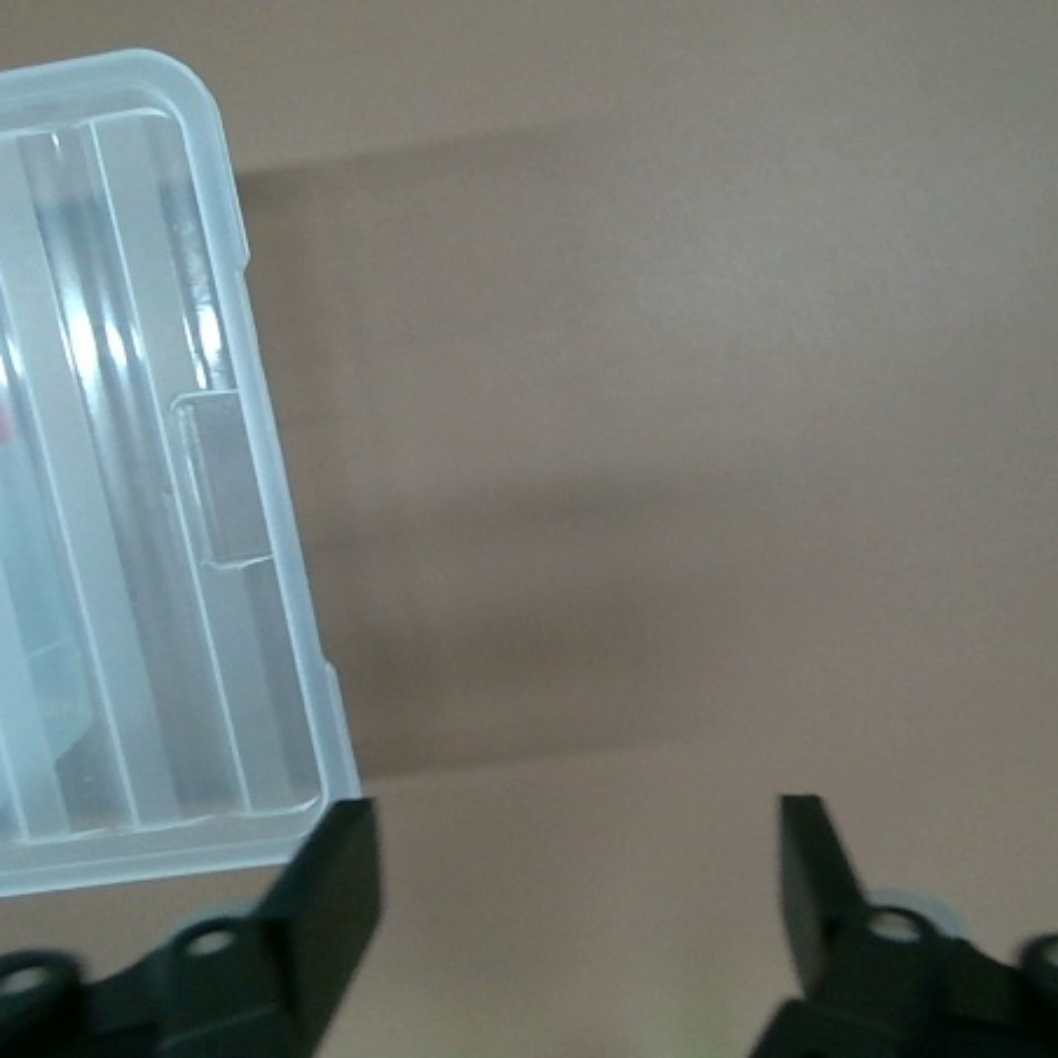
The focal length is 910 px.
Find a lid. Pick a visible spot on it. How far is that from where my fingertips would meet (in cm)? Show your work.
Where the fingertips would meet: at (578, 829), depth: about 16.4 cm
Lid: at (71, 476), depth: about 53.7 cm
Ahead = object depth - fingertip depth = 53.7 - 16.4 = 37.3 cm
Right of the fingertips: about -32.8 cm
Down from the fingertips: about -7.4 cm
Total distance = sqrt(ahead^2 + right^2 + down^2) = sqrt(37.3^2 + (-32.8)^2 + (-7.4)^2) = 50.2 cm
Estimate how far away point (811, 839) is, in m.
0.136
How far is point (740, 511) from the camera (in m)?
0.605
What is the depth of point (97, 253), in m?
0.505
